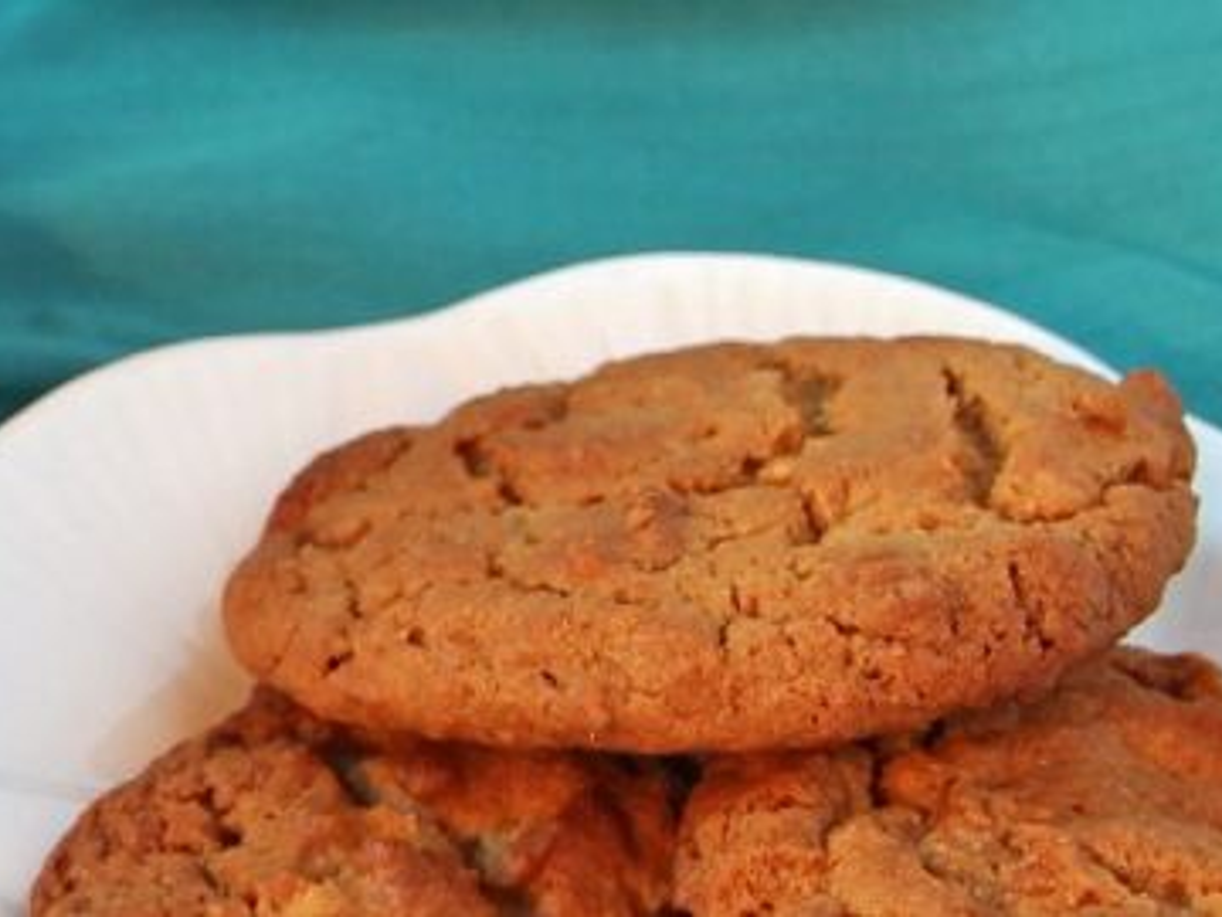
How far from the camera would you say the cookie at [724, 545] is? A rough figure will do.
33 centimetres.
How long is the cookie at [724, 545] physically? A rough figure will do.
7 centimetres.
